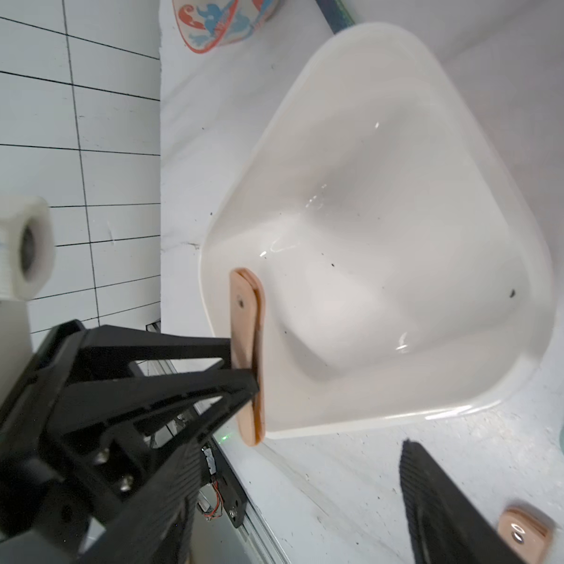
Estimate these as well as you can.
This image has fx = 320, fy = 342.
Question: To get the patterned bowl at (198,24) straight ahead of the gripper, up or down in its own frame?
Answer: Up.

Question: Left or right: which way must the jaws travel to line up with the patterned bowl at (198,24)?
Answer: Left.

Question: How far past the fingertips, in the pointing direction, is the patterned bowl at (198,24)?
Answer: 271 mm.

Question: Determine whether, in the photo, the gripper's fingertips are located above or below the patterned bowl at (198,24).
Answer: Below.

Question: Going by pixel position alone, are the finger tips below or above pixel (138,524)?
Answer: Above.

